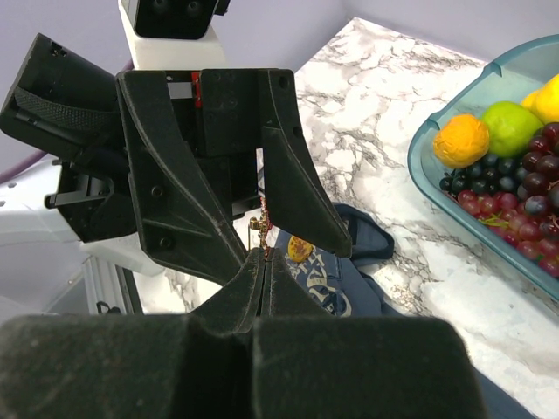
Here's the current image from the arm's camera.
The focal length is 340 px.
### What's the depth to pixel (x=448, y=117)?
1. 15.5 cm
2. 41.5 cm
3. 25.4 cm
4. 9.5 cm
2

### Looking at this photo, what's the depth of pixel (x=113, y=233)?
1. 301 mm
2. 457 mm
1

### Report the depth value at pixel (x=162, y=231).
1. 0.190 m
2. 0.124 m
1

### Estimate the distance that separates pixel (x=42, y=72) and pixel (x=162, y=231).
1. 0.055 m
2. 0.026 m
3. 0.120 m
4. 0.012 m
3

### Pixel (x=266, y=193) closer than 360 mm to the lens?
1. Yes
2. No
1

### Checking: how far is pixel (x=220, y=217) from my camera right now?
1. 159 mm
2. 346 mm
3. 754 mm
1

